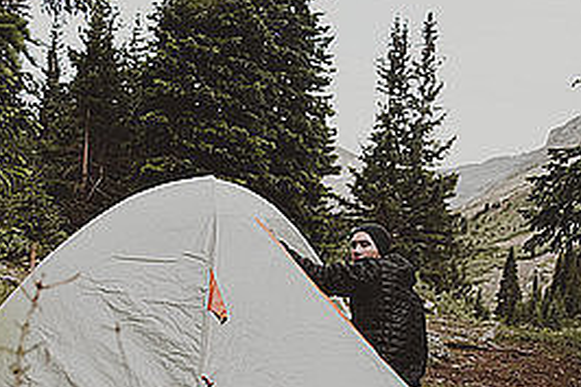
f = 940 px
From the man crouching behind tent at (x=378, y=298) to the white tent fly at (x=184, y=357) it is 1.2 m.
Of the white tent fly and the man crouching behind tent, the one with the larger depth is the man crouching behind tent.
